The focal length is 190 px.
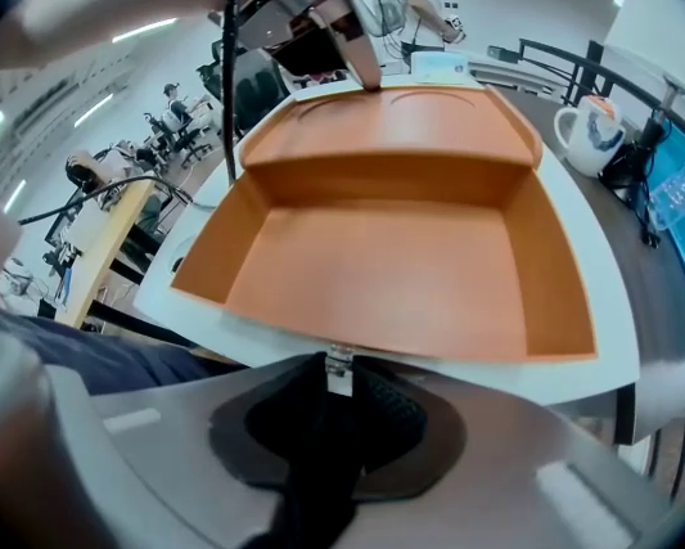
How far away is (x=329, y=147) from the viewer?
13.8cm

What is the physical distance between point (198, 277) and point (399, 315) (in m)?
0.162

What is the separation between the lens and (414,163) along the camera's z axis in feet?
0.420

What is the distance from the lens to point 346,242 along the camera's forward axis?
0.160 meters

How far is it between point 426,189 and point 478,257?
7.0 cm

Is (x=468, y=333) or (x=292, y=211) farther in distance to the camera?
(x=292, y=211)

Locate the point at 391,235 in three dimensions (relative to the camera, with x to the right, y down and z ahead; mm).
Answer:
(40, -31, 153)

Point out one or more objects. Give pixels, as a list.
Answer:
- small metal clasp (339, 372)

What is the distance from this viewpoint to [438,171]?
0.128 meters

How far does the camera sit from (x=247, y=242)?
18.1cm

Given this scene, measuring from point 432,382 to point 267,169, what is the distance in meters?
0.198

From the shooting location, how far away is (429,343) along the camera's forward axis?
123mm

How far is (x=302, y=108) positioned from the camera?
0.184 m

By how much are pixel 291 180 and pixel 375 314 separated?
0.463ft

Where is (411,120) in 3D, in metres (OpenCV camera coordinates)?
(0.060, -0.131, 0.132)

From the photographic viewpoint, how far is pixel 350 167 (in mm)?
145

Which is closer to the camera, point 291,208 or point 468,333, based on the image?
point 468,333
